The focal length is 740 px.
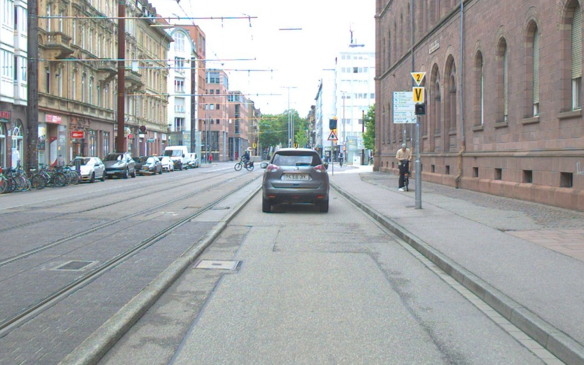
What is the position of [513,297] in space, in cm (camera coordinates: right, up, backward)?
(230, -113, -765)

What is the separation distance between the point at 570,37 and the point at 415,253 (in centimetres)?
1007

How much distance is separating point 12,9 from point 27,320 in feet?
128

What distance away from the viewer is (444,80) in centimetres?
3420

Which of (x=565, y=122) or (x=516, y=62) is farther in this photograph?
(x=516, y=62)

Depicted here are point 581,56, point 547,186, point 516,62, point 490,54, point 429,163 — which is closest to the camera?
point 581,56

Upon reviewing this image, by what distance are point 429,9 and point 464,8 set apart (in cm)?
784

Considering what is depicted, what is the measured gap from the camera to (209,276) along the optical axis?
9.53 meters

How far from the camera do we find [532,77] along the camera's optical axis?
22.3 m

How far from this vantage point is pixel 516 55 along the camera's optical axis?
23168 mm

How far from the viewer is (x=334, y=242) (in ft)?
43.1

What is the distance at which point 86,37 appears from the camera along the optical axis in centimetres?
5792

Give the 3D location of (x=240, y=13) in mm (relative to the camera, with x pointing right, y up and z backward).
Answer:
(-2511, 7829, -35778)

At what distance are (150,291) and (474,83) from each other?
74.7 ft

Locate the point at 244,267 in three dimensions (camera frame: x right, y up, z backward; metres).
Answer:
(-0.65, -1.10, -10.09)

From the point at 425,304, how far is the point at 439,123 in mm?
30783

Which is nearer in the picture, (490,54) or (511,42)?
(511,42)

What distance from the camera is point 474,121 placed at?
93.8 feet

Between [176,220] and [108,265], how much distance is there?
6831mm

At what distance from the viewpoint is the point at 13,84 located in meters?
41.9

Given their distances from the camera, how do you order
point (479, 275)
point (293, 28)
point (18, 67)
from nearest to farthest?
1. point (479, 275)
2. point (18, 67)
3. point (293, 28)

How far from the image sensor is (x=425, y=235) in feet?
44.1
